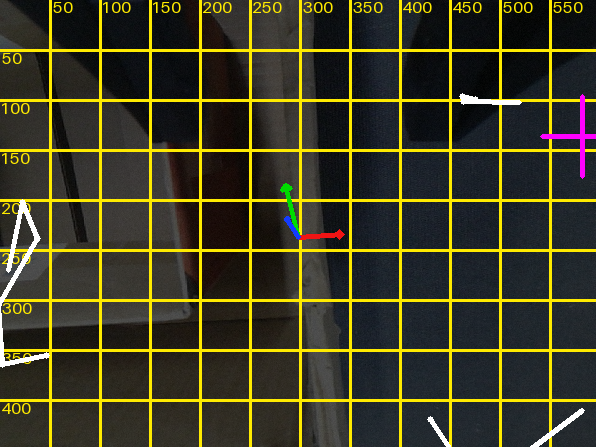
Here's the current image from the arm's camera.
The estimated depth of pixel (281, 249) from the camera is 32.2 cm.
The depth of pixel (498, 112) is 30.7 cm.
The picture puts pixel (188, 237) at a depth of 17.9 cm.
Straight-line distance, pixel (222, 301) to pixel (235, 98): 14.5 cm.
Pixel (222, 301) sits 34.2 cm from the camera.
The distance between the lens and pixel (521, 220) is 33.2 cm.
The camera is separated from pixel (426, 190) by 32.2 cm.
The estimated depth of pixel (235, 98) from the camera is 30.6 cm.
